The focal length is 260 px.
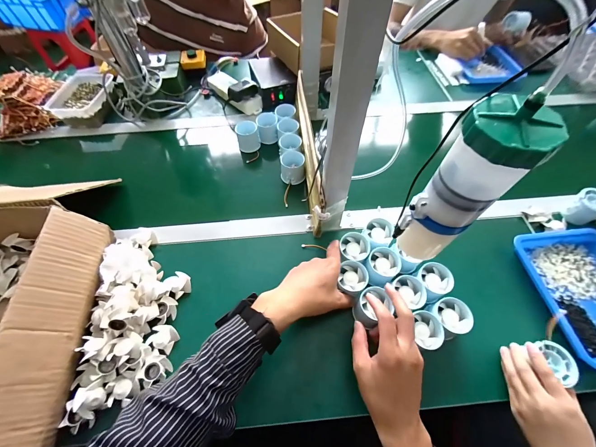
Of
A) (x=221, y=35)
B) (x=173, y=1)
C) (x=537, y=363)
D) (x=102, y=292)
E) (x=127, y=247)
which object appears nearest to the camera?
(x=537, y=363)

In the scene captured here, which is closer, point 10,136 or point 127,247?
point 127,247

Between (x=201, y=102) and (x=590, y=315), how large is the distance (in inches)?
38.69

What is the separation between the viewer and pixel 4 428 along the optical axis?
11.55 inches

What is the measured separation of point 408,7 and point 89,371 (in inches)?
56.14

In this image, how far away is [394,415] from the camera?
0.31 meters

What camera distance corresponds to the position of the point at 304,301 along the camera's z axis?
339 mm

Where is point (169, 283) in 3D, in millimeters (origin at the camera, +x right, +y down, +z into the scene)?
(-220, 103, 446)

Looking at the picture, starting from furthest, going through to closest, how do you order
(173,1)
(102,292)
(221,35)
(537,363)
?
1. (221,35)
2. (173,1)
3. (102,292)
4. (537,363)

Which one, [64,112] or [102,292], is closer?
[102,292]

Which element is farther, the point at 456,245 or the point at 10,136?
the point at 10,136

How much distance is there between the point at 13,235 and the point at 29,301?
0.654 feet

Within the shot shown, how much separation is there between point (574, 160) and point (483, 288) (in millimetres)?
749

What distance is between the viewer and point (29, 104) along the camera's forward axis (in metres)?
0.68

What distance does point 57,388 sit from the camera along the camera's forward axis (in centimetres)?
34.5

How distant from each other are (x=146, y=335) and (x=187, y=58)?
2.625 ft

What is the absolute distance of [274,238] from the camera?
526mm

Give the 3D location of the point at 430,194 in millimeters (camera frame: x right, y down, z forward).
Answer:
(124, -27, 246)

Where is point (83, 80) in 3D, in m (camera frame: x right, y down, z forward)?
(-0.626, -0.416, 0.763)

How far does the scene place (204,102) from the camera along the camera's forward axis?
2.542 feet

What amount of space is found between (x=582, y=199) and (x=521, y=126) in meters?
0.53

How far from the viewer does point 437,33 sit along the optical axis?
2.925 feet

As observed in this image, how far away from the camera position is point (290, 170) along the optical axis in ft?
1.85
